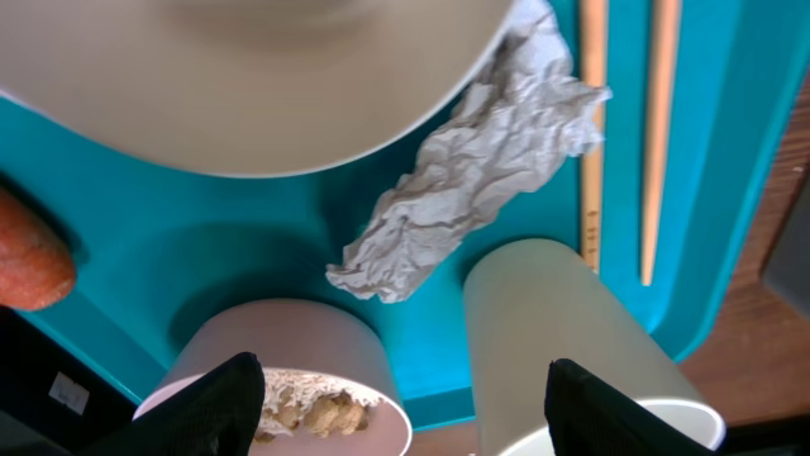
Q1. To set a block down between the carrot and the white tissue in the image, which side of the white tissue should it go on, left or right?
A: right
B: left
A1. B

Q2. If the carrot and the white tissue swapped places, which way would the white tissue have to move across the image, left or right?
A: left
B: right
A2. A

